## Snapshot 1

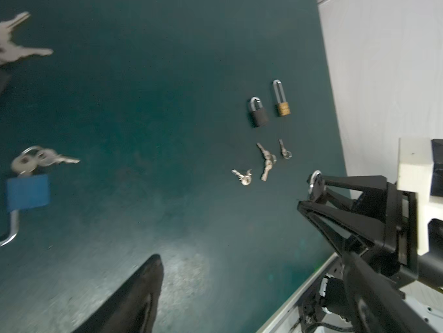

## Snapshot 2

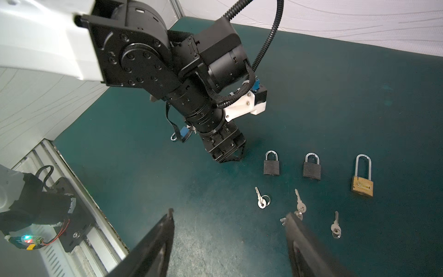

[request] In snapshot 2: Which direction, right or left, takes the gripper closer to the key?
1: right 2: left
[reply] 1
